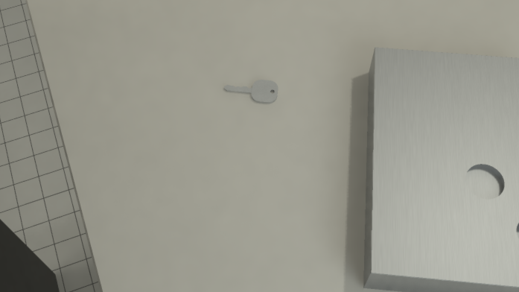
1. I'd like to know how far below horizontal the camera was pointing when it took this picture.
62 degrees
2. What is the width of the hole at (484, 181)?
3 cm
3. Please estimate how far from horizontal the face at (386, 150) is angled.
0 degrees
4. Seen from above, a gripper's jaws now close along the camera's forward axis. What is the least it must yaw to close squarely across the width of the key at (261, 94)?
7 degrees
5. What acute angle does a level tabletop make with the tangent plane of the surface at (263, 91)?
0 degrees
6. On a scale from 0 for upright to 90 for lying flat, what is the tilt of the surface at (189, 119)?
90 degrees
